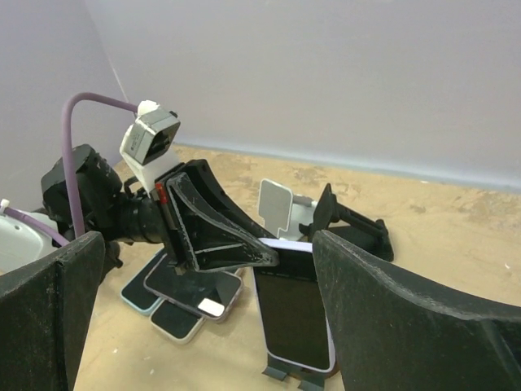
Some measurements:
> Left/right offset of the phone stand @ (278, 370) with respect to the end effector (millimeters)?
79 mm to the right
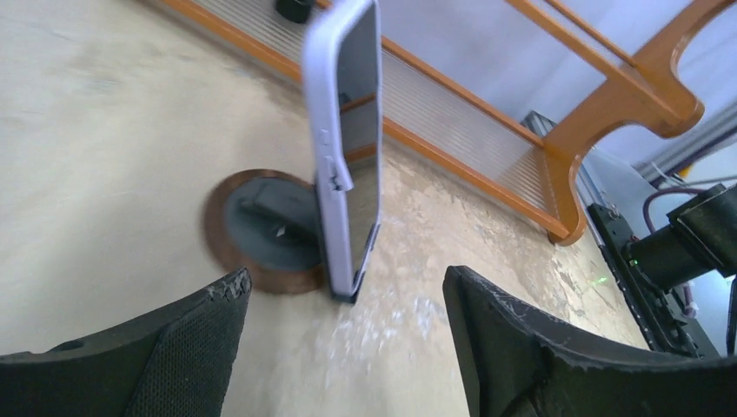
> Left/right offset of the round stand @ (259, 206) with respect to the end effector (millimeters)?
62 mm to the left
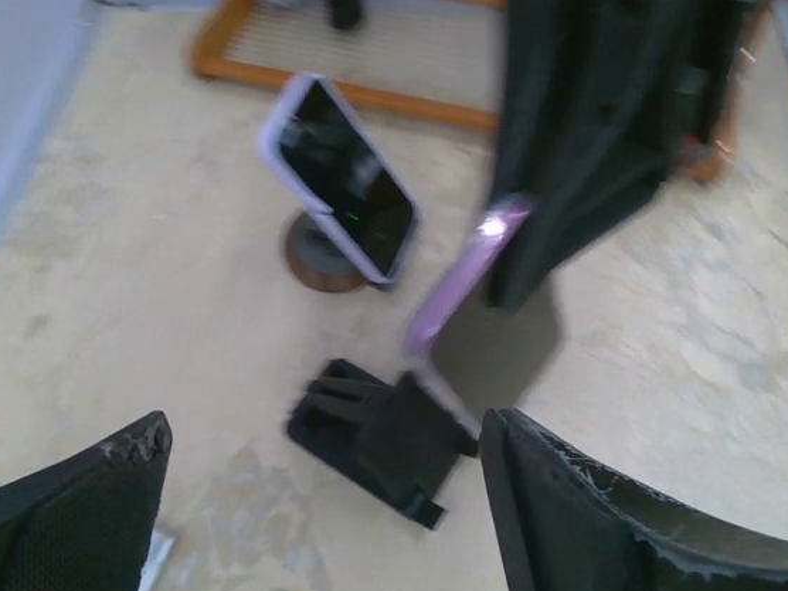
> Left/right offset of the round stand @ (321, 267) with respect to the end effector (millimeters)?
30 mm to the left
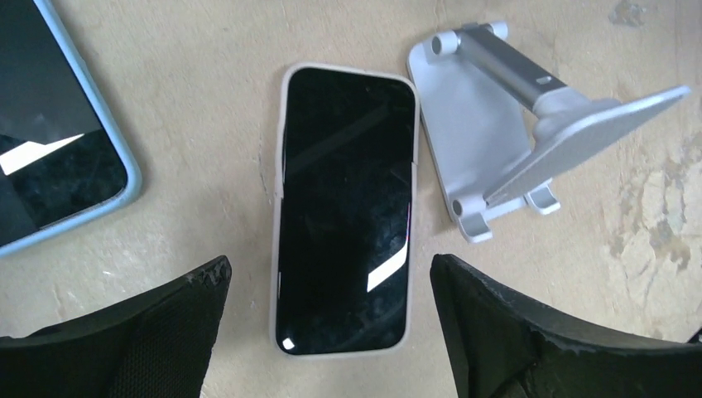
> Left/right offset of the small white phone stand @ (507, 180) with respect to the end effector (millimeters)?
76 mm to the right
